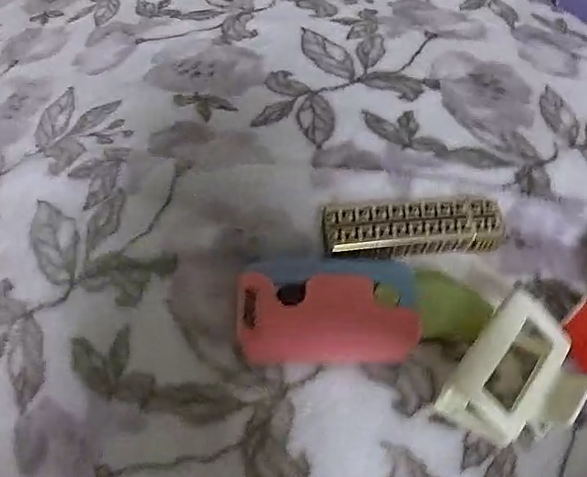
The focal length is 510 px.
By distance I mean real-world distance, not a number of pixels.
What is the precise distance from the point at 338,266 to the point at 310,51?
0.17 metres

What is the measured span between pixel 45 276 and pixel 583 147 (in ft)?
0.98

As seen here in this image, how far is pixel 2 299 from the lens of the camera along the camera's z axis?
0.718ft

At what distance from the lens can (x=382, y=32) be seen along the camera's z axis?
318 millimetres

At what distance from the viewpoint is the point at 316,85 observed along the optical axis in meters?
0.29

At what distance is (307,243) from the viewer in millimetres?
226

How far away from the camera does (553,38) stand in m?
0.33

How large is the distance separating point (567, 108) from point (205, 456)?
0.936 ft

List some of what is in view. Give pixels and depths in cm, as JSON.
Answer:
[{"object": "floral-cloth desk", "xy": [52, 311], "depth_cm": 21.4}]

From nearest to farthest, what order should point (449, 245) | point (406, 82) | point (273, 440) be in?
point (273, 440), point (449, 245), point (406, 82)

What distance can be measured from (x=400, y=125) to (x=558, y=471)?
7.49 inches

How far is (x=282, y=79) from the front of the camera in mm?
290

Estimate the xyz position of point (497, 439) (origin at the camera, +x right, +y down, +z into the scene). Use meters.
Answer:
(0.076, 0.073, 0.166)

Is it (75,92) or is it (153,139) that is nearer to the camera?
(153,139)

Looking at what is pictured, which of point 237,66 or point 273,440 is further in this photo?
point 237,66

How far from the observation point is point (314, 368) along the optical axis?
0.20m

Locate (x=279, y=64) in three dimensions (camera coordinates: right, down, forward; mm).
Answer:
(-11, -107, 298)

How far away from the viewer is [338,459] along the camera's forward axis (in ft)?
0.58
